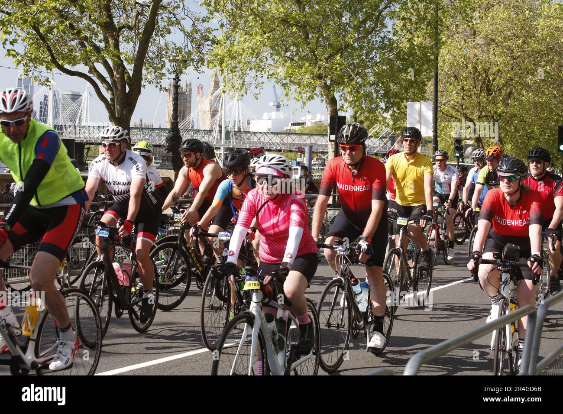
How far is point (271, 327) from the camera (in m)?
4.520
